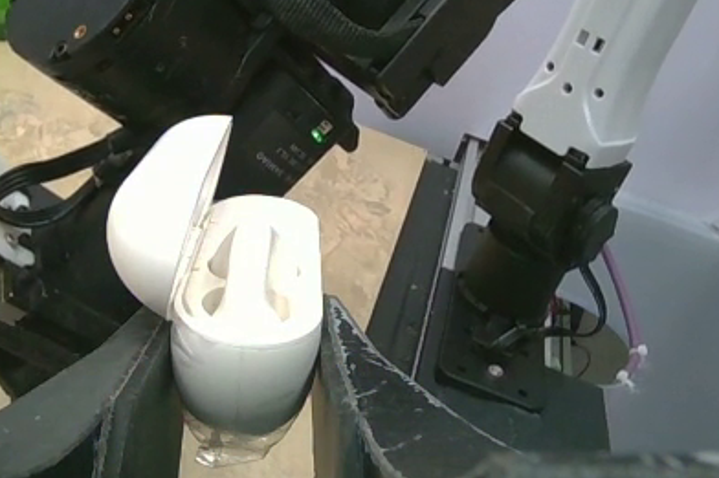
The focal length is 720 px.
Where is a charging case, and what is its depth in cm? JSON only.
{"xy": [230, 268], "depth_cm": 11.8}
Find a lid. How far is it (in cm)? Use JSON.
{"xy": [160, 204], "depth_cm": 11.5}
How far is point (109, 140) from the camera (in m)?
0.23
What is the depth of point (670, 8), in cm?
37.8
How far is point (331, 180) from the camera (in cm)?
64.2
